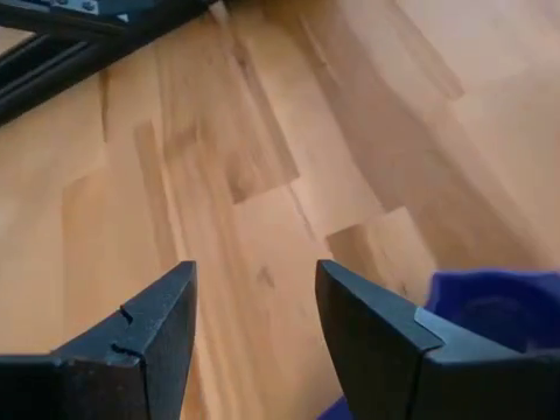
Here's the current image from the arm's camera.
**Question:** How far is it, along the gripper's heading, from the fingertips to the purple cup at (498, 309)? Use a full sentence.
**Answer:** Along the gripper's pointing direction, the purple cup at (498, 309) lies ahead of the fingertips by 3.7cm.

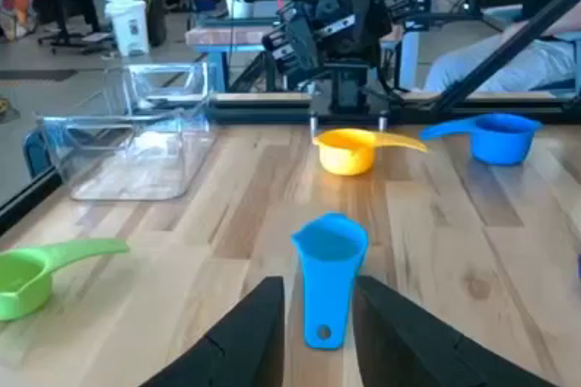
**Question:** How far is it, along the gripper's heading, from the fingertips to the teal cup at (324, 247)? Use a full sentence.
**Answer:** Along the gripper's pointing direction, the teal cup at (324, 247) lies ahead of the fingertips by 28.8cm.

